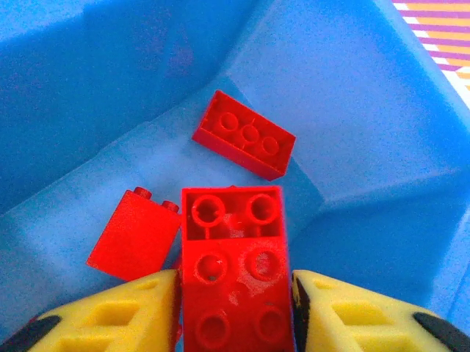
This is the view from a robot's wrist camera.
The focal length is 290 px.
to point at the red studded plastic brick @ (x=235, y=271) how must the gripper move in left right and up down
Answer:
left: 0.0 centimetres; up: 1.2 centimetres
Give me the depth of the red studded plastic brick @ (x=235, y=271).
Answer:
roughly 8.2 centimetres
